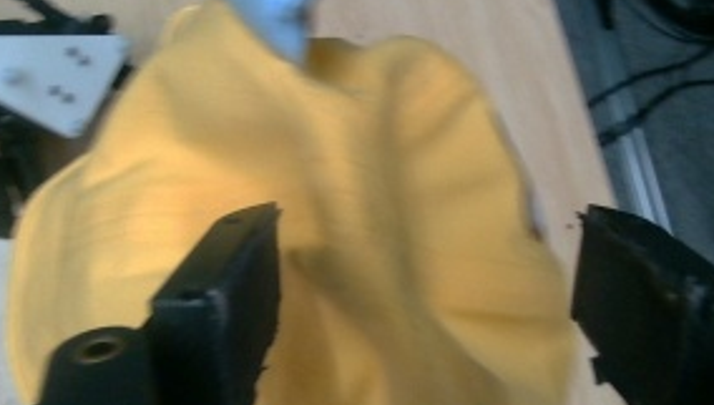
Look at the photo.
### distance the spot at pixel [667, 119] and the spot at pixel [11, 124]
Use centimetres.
139.1 centimetres

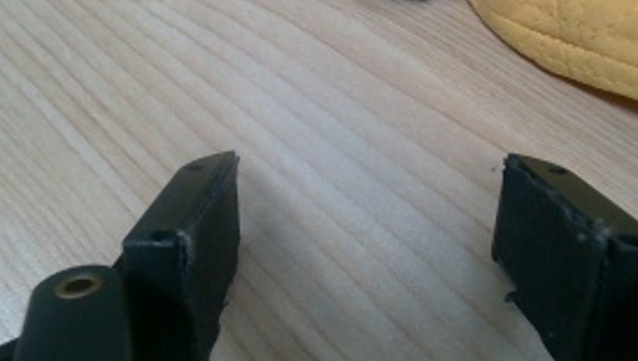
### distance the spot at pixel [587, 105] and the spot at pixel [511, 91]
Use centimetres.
1.9 centimetres

